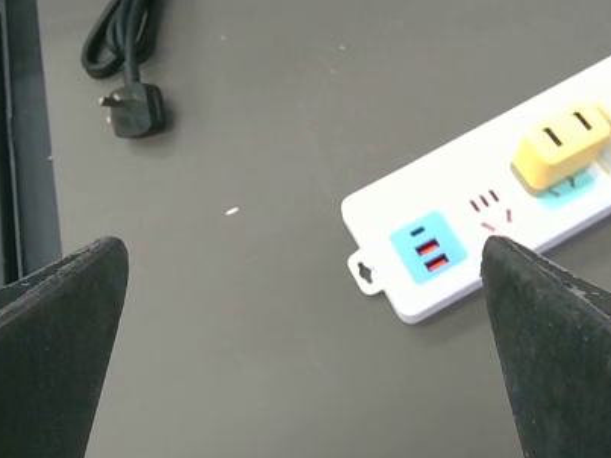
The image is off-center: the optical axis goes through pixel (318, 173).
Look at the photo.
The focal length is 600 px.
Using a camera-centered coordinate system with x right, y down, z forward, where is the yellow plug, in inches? (4.9, -0.6, 11.8)
